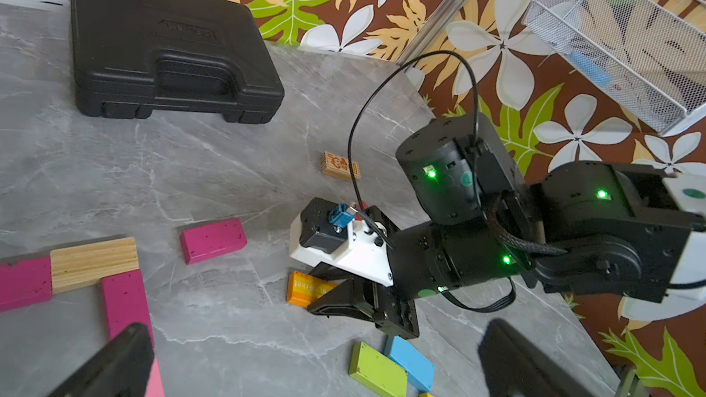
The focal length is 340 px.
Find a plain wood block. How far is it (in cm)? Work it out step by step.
Position in the image: (84, 264)
Endpoints: (90, 243), (96, 282)
Apparent size = √((96 − 90)² + (282 − 243)²) = 39 px
Actual size ≈ 3.1 cm
Depth = focal length × actual size ÷ apparent size = 340 × 3.1 ÷ 39 = 27.0 cm
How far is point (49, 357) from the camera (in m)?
0.24
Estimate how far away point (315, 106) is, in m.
0.58
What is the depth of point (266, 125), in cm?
49.0
